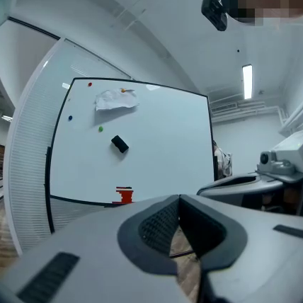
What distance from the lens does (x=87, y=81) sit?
2.150 ft

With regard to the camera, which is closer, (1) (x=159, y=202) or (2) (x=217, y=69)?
(1) (x=159, y=202)

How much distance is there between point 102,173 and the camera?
587 millimetres

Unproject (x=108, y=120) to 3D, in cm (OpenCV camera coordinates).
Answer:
(-26.5, -18.2, 63.8)

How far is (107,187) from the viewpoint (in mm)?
576

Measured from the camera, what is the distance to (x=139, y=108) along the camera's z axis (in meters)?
0.674

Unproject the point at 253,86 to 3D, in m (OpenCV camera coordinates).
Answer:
(2.675, -1.803, 1.736)

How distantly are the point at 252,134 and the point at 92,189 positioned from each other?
3.940 metres

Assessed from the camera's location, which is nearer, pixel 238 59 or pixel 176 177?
pixel 176 177

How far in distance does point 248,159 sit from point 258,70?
252.9 cm

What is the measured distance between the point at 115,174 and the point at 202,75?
2.904 m

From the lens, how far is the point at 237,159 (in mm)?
2634

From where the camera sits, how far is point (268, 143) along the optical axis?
1987 mm

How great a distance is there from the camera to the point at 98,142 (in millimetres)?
612

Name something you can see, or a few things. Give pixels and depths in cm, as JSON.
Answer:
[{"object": "eraser", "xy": [120, 145], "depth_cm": 59.9}]

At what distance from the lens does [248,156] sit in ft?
7.925

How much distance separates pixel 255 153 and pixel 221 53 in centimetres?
290.5

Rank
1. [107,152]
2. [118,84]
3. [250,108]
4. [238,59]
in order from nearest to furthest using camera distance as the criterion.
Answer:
1. [107,152]
2. [118,84]
3. [238,59]
4. [250,108]
